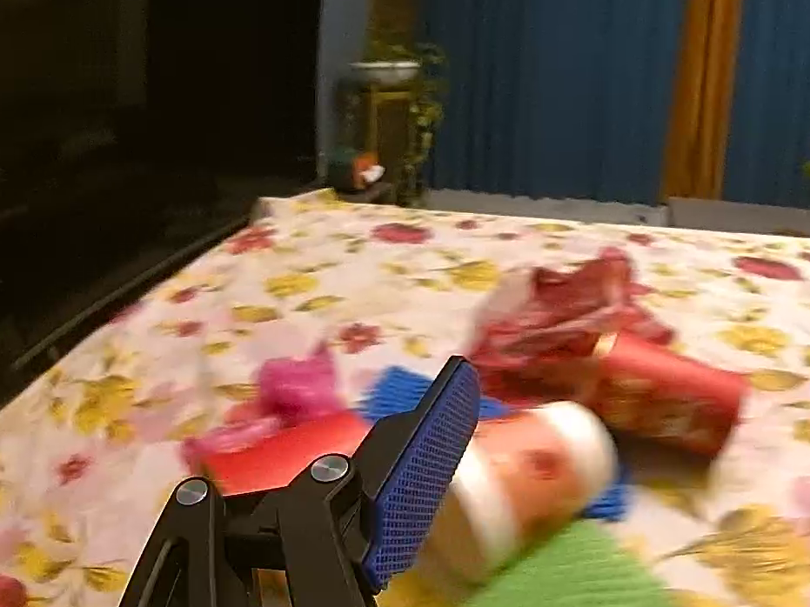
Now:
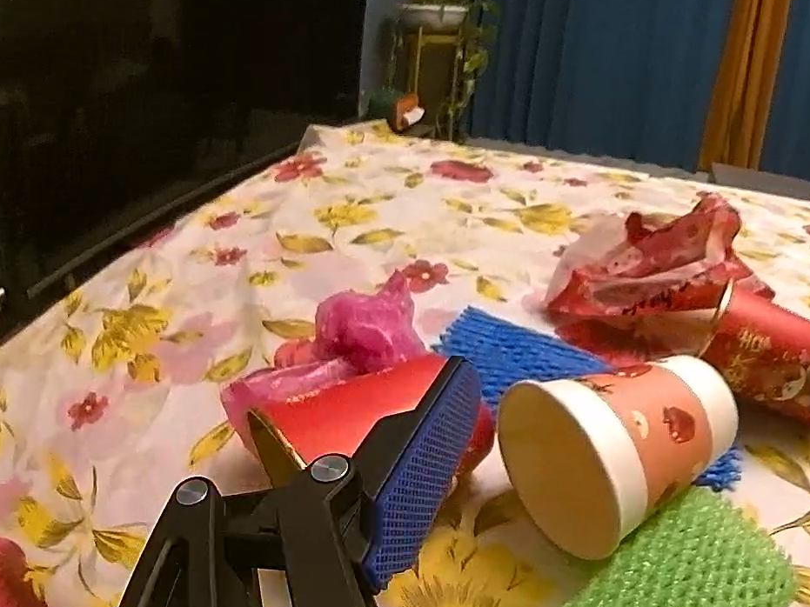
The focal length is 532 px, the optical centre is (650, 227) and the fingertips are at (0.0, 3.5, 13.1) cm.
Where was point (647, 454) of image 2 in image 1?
[514, 492]
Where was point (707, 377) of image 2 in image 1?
[582, 420]
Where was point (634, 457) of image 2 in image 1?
[499, 495]
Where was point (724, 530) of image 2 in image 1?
[599, 558]
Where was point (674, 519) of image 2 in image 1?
[550, 548]
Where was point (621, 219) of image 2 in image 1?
[526, 275]
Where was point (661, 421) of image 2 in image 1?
[528, 462]
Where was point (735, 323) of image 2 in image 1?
[613, 367]
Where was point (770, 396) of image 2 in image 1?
[656, 433]
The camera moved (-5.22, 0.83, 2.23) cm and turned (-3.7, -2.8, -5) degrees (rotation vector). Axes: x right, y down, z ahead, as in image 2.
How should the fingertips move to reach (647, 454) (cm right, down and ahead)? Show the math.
In image 1: (514, 492)
Lens distortion: too large to triangulate
Depth by eye ≈ 16.8 cm
Right of the camera ≈ -0.1 cm
Down from the camera ≈ 7.7 cm
Offset = (right, down, depth) - fingertips = (-0.1, 7.7, 16.8) - (0.0, 3.5, 13.1) = (-0.1, 4.2, 3.7) cm
If I closed now, would that point be between the fingertips? no
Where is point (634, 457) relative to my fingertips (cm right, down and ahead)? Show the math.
In image 1: (499, 495)
Lens distortion: too large to triangulate
Depth by eye ≈ 16.3 cm
Right of the camera ≈ -0.5 cm
Down from the camera ≈ 7.6 cm
Offset = (right, down, depth) - fingertips = (-0.5, 7.6, 16.3) - (0.0, 3.5, 13.1) = (-0.5, 4.1, 3.2) cm
If I closed now, would that point be between the fingertips? no
